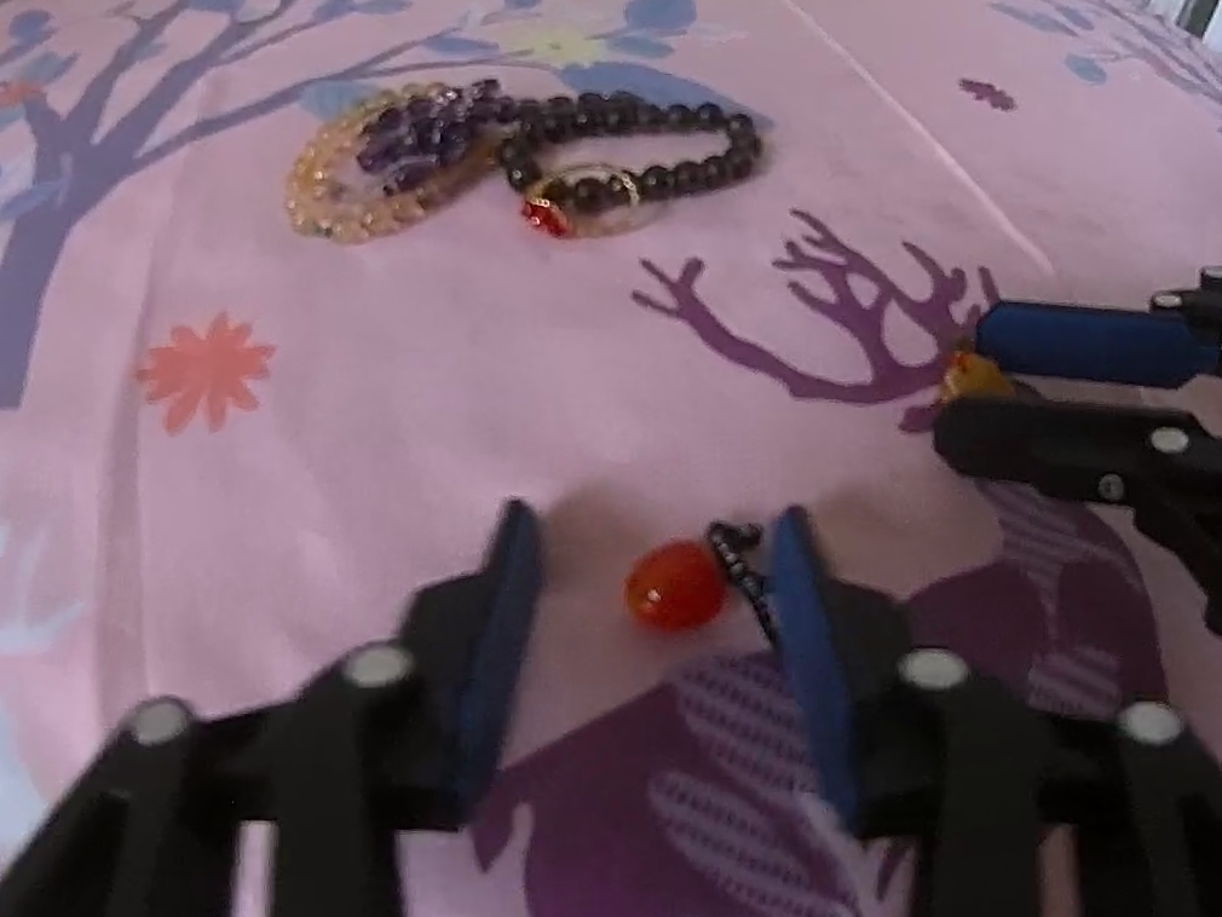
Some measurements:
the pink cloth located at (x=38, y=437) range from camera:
11.9 centimeters
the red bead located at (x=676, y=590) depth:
11.5 centimeters
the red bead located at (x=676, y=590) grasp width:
1.6 centimeters
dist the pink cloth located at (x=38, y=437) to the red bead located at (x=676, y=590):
13.7 centimeters
